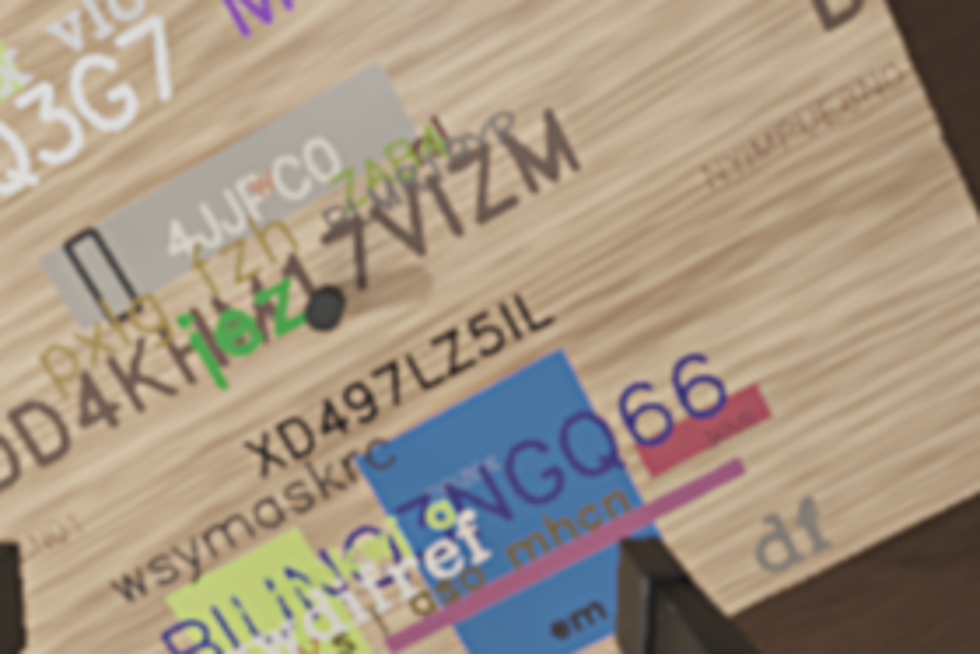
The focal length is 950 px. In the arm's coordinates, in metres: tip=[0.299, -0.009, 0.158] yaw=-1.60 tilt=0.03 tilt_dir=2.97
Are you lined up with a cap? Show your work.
Cap: pixel (327, 309)
Where the gripper would land: (357, 332)
Offset right in the image ~ -0.010 m
Offset up in the image ~ 0.015 m
Image right, in the arm's axes = (cos(yaw), sin(yaw)) = (cos(-1.60), sin(-1.60)) = (-0.029, -1.000)
Image up, in the arm's axes = (-sin(yaw), cos(yaw)) = (1.000, -0.029)
Move = offset right * image right + offset up * image up = -0.010 * (-0.029, -1.000) + 0.015 * (1.000, -0.029) = (0.015, 0.010) m
New position = tip + move = (0.299, -0.009) + (0.015, 0.010) = (0.314, 0.001) m
Length of the move = sqrt(0.015**2 + 0.010**2) = 0.018 m
Lined up (within 0.02 m)? 0.018 < 0.02, so yes
